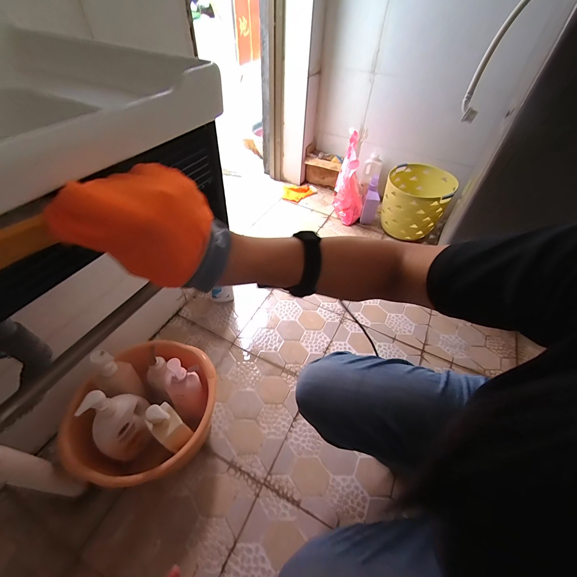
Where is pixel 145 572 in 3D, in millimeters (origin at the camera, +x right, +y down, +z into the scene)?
(-302, 597, 606)

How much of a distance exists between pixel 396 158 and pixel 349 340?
3.337 ft

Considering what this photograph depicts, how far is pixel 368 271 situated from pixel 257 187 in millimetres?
1685

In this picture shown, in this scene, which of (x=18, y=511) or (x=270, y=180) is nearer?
(x=18, y=511)

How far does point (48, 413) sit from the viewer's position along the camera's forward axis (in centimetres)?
79.6

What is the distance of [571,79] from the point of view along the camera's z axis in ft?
2.07

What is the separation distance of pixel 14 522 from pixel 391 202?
157.5cm

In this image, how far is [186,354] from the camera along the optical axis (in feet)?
2.59

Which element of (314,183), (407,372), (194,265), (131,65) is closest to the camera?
(194,265)

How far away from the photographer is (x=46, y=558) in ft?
2.07

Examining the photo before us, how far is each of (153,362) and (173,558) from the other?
1.401 feet

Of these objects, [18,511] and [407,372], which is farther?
[18,511]

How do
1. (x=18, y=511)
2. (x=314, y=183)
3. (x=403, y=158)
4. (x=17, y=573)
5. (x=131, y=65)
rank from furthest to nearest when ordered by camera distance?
(x=314, y=183) > (x=403, y=158) > (x=18, y=511) > (x=17, y=573) > (x=131, y=65)

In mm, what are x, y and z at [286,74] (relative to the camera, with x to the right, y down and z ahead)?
(-8, -1037, 1394)

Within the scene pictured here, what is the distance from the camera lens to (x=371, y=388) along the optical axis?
521 millimetres

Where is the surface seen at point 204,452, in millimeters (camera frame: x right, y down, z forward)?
(-233, 456, 802)

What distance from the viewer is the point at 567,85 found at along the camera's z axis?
0.65 meters

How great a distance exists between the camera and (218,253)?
0.29 m

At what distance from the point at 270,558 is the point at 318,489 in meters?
0.18

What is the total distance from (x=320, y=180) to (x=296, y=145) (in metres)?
0.24

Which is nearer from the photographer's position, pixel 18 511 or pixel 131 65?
pixel 131 65

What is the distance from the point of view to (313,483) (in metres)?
0.76

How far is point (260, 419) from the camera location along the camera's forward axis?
0.86 m
